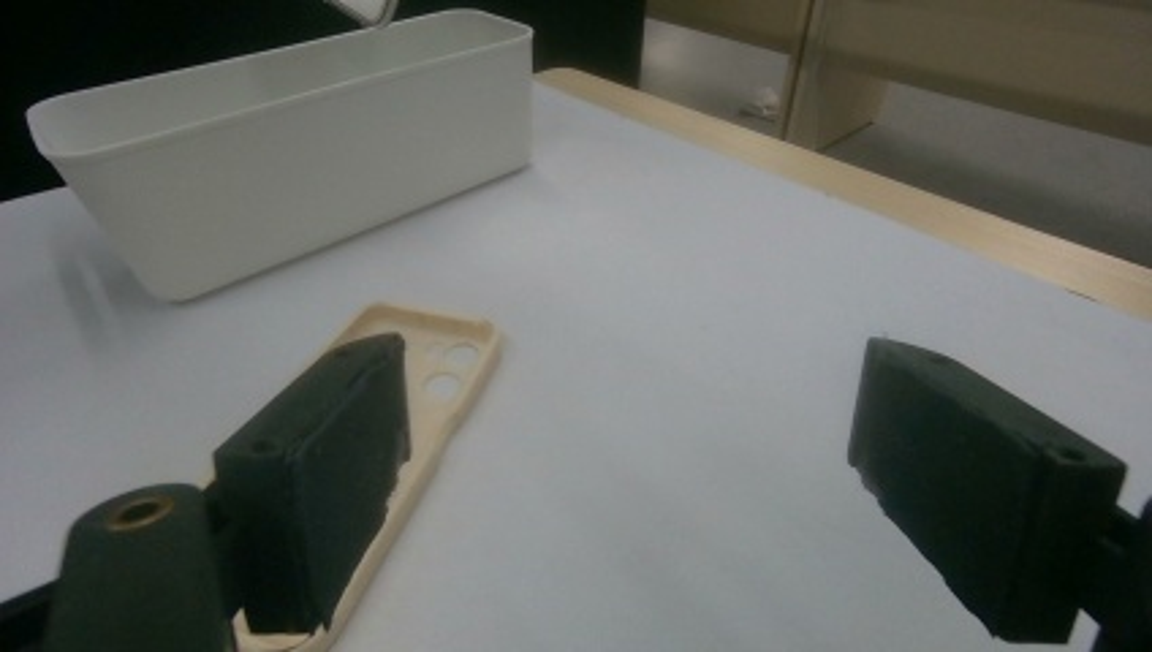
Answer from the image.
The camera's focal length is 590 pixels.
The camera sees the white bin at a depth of 30.4 centimetres.
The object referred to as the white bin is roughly 25.4 centimetres long.
